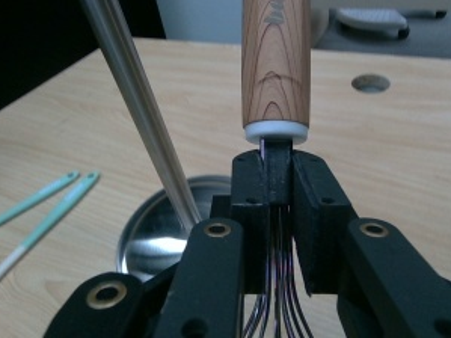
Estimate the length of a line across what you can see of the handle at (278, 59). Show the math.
Physical size ~ 2.2 cm
Edge pixels: (243, 59), (308, 59)
Apparent size = 308 - 243 = 65 px
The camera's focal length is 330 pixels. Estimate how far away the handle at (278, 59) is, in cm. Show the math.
Depth = focal length * physical size / apparent size = 330 * 2.2 / 65 = 11.2 cm
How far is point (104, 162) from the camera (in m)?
0.399
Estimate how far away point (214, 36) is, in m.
1.712
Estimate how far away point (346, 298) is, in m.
0.073
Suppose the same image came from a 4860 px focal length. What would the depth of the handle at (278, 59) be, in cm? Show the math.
Depth = focal length * physical size / apparent size = 4860 * 2.2 / 65 = 164.5 cm
